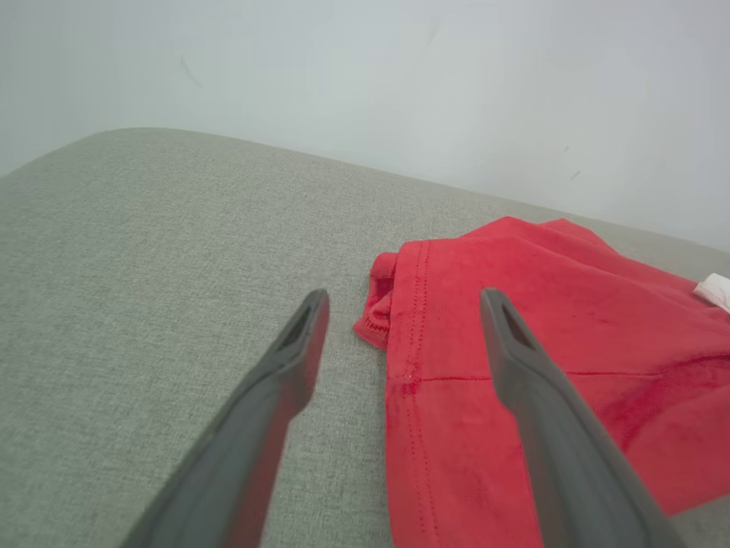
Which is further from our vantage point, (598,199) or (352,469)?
(598,199)

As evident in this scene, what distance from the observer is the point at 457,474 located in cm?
15.9

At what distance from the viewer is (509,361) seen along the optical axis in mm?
80

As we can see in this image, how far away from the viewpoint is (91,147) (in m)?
0.363

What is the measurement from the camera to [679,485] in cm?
16.0

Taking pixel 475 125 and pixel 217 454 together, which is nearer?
pixel 217 454

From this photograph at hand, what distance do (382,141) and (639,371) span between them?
46.4cm

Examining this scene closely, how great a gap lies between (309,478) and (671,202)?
26.84 inches

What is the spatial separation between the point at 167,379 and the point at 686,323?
0.303 metres

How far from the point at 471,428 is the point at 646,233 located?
40.5cm

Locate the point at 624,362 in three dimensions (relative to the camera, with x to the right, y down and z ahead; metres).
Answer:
(0.147, 0.050, 0.190)

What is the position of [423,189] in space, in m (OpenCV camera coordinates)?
(0.062, -0.090, 0.386)

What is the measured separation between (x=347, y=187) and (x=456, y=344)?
212 millimetres

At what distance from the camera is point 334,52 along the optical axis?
0.495m

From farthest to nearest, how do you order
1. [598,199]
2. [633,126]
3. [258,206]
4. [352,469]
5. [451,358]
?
[598,199]
[633,126]
[258,206]
[451,358]
[352,469]

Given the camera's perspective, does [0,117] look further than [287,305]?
Yes

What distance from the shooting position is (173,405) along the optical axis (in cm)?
17.4

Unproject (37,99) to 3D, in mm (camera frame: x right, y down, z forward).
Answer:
(-493, -264, 584)

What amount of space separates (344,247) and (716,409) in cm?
25.0

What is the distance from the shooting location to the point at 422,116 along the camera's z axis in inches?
20.75

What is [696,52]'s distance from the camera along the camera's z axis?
0.428 meters

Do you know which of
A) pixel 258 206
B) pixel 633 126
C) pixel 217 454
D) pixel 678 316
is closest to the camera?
pixel 217 454

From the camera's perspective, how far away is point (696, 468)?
0.165 meters
